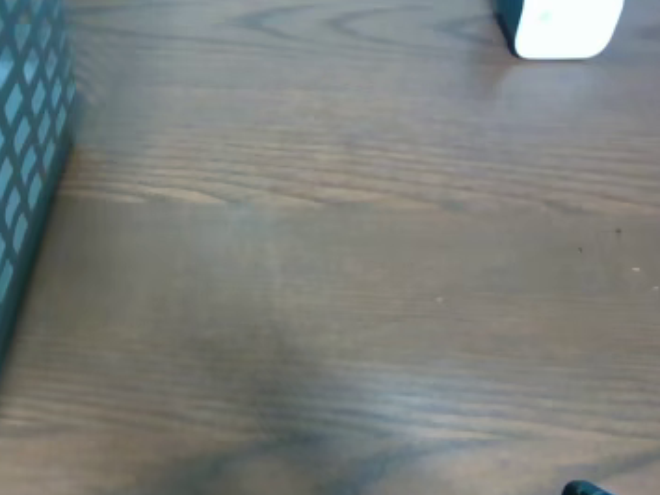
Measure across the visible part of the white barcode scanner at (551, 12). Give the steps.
Physical span ≈ 10.4 cm
Edge pixels: (499, 12), (620, 12)
Span in pixels = 620 - 499 = 121 px
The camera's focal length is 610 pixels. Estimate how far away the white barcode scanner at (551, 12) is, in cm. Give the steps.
Depth = focal length · physical span / span in pixels = 610 · 10.4 / 121 = 52.4 cm
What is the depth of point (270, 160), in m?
0.48
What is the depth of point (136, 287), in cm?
40.6
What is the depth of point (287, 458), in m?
0.34
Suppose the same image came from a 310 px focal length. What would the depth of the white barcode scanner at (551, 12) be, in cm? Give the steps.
Depth = focal length · physical span / span in pixels = 310 · 10.4 / 121 = 26.6 cm
